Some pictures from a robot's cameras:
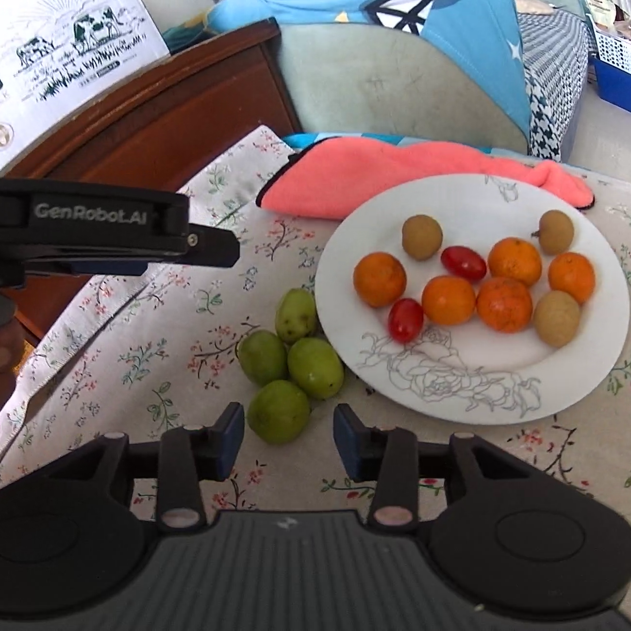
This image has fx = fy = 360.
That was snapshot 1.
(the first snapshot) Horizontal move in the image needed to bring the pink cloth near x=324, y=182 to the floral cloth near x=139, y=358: left.
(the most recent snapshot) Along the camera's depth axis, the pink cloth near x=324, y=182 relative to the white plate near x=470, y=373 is farther.
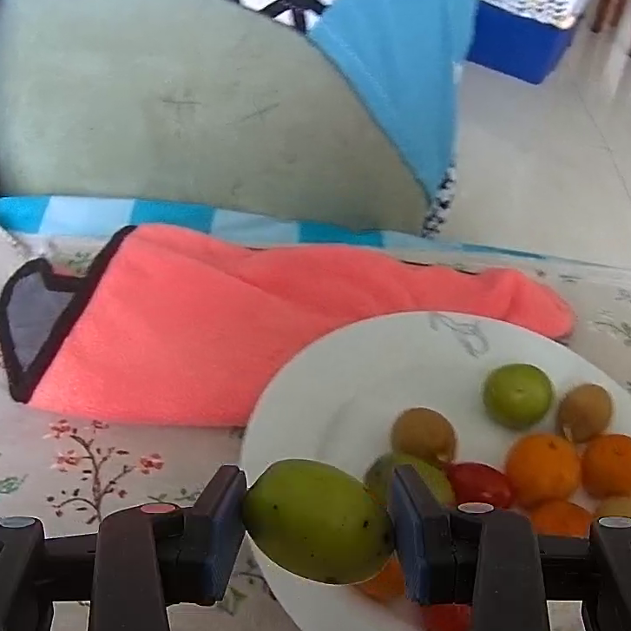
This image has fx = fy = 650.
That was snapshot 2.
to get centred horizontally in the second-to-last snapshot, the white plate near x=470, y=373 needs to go left.
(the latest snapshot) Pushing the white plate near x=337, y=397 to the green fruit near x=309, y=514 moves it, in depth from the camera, closer
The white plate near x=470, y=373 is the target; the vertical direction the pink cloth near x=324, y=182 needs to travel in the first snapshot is down.
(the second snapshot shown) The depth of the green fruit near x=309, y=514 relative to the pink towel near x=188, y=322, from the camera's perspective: closer.
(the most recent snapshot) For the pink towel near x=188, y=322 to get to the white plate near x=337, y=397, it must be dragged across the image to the right.
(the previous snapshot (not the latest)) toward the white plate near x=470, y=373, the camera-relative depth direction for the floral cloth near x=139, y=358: closer
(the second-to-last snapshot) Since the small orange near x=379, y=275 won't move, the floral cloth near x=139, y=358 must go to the right in the image to meet it.
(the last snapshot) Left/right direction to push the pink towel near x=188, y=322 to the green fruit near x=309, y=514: right.
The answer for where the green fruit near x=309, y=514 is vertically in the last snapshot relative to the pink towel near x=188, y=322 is down.
